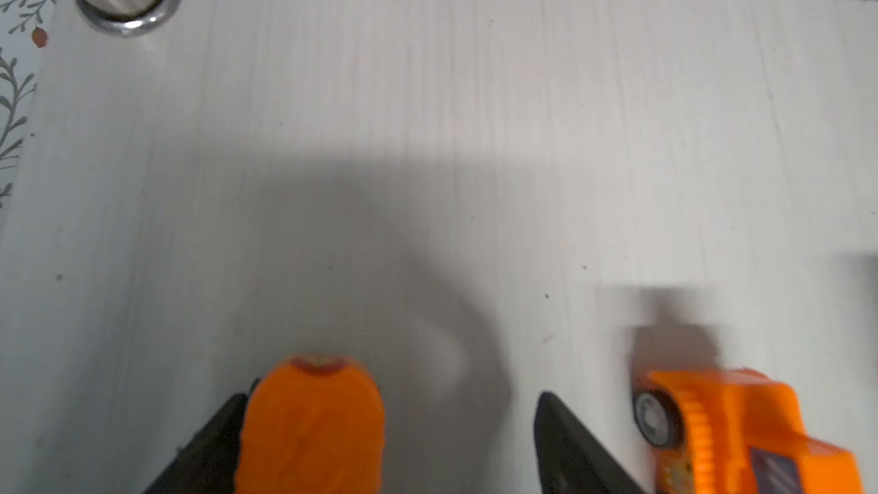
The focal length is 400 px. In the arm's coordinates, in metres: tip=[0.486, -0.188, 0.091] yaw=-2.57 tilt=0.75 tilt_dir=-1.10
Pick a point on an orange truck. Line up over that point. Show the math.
Orange truck: at (742, 449)
Where the gripper would land: (384, 412)
Gap right in the picture ≈ 0.077 m
Gap up in the picture ≈ -0.004 m
Picture right, in the arm's axes = (cos(yaw), sin(yaw)) = (cos(-2.57), sin(-2.57)) = (-0.841, -0.541)
Picture up, in the arm's axes = (-sin(yaw), cos(yaw)) = (0.541, -0.841)
Move = gap right × picture right + gap up × picture up = 0.077 × (-0.841, -0.541) + (-0.004) × (0.541, -0.841) = (-0.067, -0.038) m
Target = tip + move = (0.486, -0.188) + (-0.067, -0.038) = (0.419, -0.226) m
Length of the move = √((-0.067)² + (-0.038)²) = 0.077 m
Already lined up (within 0.02 m)? 0.077 ≥ 0.02, so no
